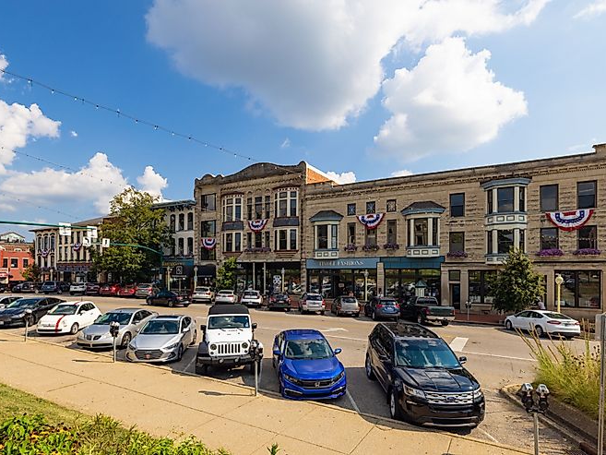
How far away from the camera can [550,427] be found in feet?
28.6

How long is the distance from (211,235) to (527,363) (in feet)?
122

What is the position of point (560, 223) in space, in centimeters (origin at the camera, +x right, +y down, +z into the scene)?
(1812, -25, 2911)

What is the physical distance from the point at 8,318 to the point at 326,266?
25268 millimetres

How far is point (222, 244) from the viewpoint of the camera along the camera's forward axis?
45999 millimetres

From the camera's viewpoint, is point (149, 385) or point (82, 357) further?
point (82, 357)

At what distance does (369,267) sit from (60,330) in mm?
24857

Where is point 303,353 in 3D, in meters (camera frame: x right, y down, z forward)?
(0.03, 3.43, 11.26)

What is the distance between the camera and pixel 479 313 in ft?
103

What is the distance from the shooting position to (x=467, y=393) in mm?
8446

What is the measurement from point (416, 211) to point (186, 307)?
20.3 meters

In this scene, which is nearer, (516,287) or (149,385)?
(149,385)

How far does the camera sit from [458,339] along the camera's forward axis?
19855 millimetres

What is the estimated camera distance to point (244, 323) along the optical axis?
46.2 feet

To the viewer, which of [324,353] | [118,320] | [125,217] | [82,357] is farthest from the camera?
[125,217]

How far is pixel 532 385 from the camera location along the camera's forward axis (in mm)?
10608

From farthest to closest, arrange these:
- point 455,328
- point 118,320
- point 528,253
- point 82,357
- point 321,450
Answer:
1. point 528,253
2. point 455,328
3. point 118,320
4. point 82,357
5. point 321,450

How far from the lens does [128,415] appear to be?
845 centimetres

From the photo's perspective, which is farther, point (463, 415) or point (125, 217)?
point (125, 217)

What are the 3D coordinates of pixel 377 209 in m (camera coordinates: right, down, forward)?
(6.70, -1.65, 37.14)

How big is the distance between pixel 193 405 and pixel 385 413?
432 cm

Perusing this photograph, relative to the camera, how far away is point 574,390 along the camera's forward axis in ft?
30.8

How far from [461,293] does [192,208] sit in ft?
104
